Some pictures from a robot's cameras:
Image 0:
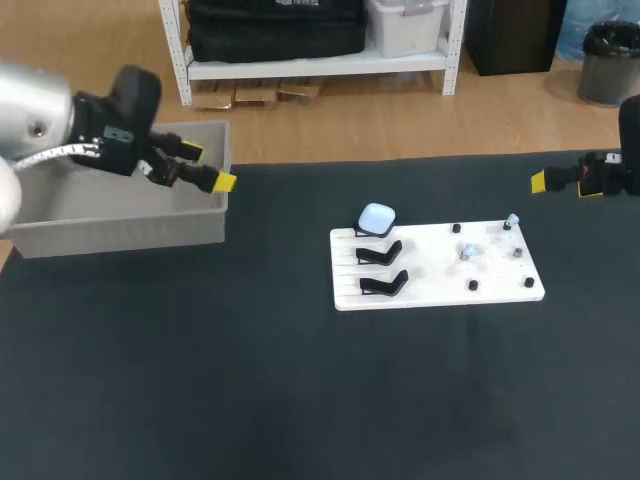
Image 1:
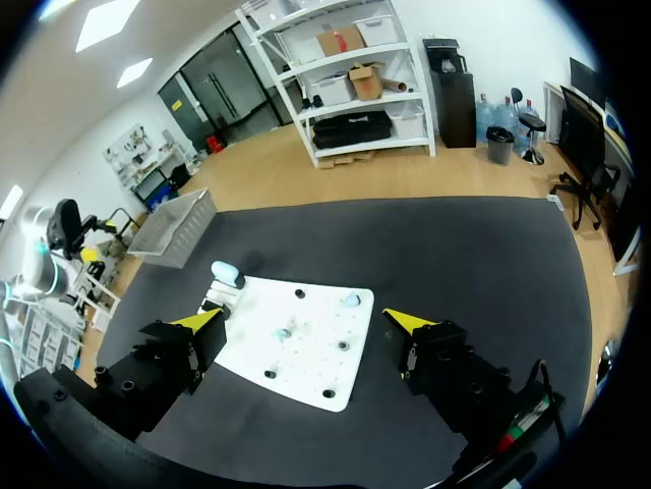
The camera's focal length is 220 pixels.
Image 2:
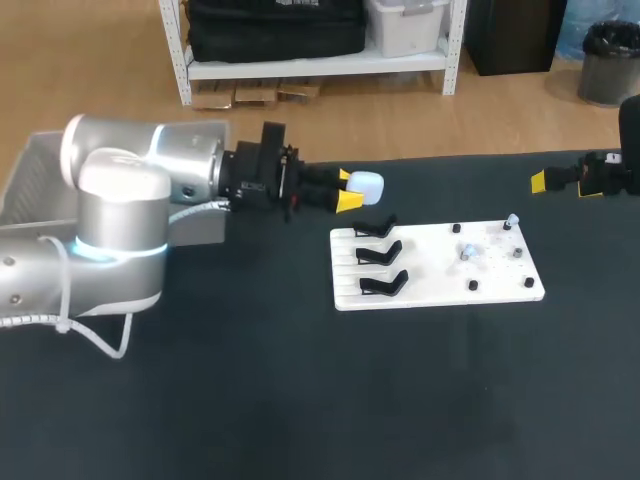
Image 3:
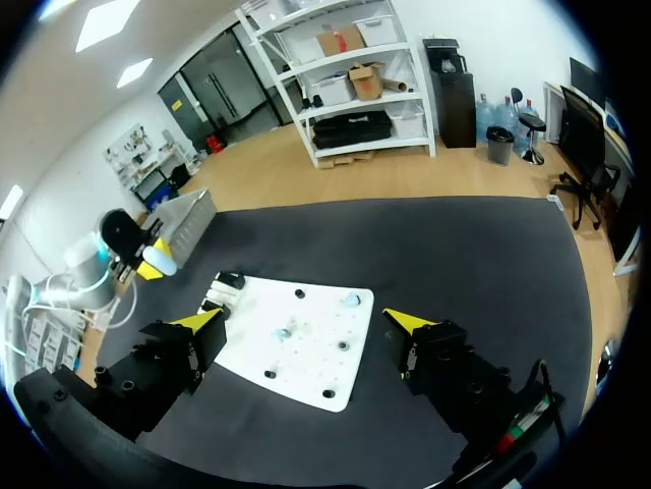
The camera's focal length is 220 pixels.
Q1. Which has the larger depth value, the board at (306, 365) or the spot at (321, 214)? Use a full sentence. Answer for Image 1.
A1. Of the pair the board at (306, 365) and the spot at (321, 214), the one farther out is the spot at (321, 214).

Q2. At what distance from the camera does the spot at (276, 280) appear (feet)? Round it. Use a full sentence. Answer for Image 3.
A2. Looking through the camera, the spot at (276, 280) is about 1 foot away.

